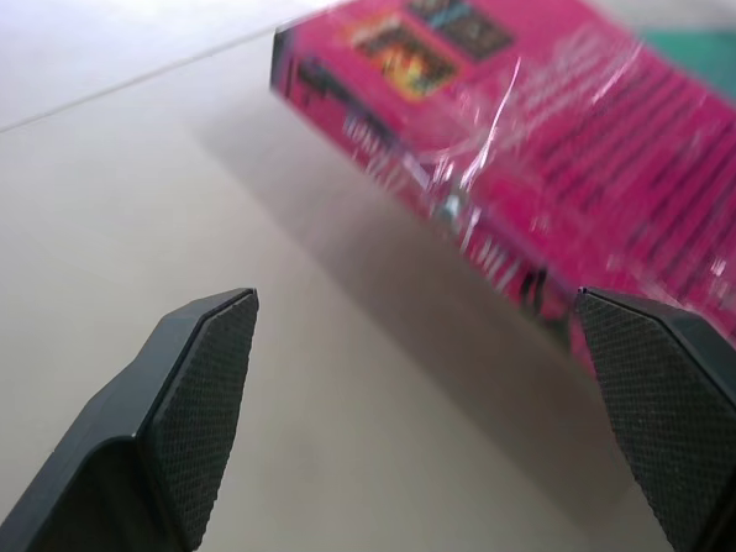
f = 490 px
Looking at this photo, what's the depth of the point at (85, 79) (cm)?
22
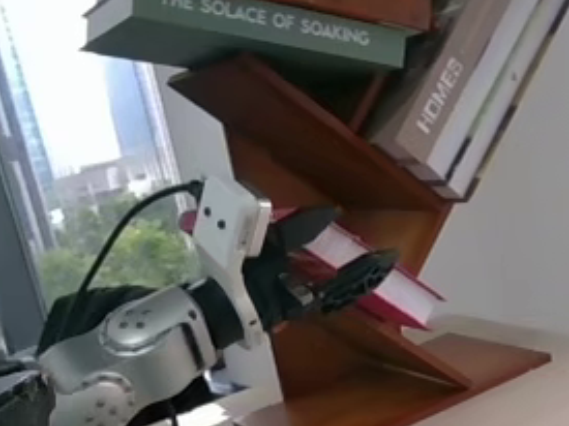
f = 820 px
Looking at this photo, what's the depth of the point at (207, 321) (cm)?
51
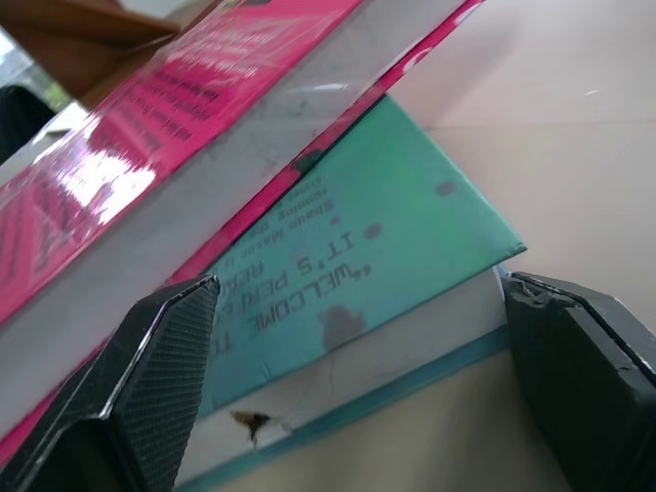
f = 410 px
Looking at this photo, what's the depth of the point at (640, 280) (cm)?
8
